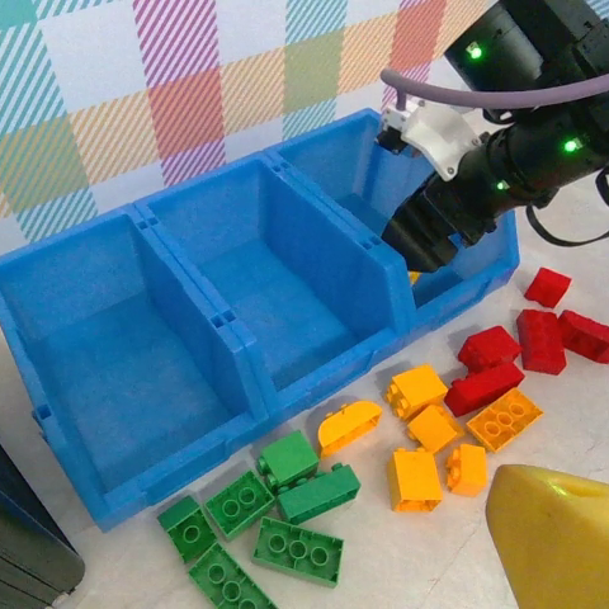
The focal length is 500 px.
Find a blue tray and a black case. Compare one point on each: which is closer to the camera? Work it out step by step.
Blue tray: at (176, 324), depth: about 49.6 cm
Black case: at (29, 565), depth: about 28.8 cm
Compare the depths: 28.8 < 49.6
Answer: black case
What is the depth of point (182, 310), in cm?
45.1
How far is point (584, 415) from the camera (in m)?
0.450
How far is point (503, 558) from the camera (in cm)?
9.0
